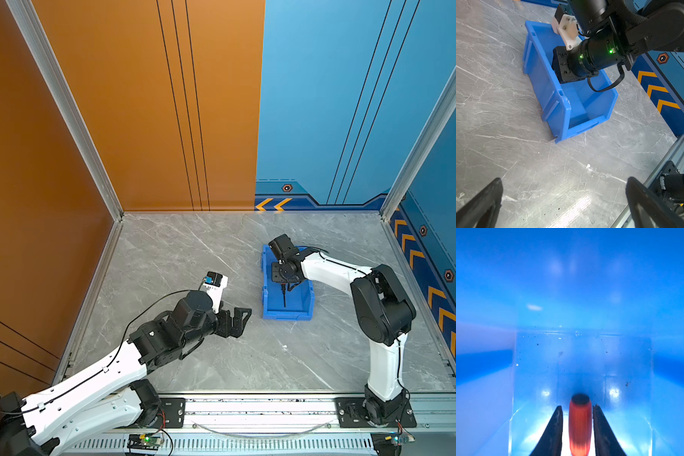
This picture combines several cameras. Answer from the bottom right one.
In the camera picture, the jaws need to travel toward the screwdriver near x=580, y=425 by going down.
